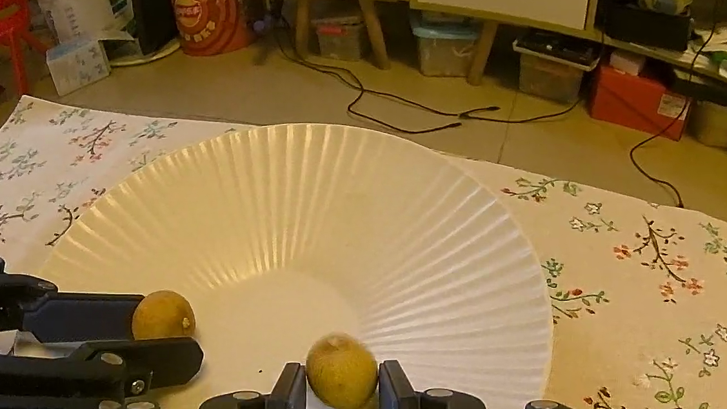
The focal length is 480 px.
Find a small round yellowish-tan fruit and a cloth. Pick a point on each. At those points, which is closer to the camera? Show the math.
Small round yellowish-tan fruit: at (338, 364), depth ≈ 14.0 cm
Cloth: at (711, 340), depth ≈ 17.9 cm
Compare the depths: 14.0 < 17.9
Closer to the camera: small round yellowish-tan fruit
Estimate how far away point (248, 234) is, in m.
0.232
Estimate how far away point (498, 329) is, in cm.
16.7
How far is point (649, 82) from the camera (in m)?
0.808
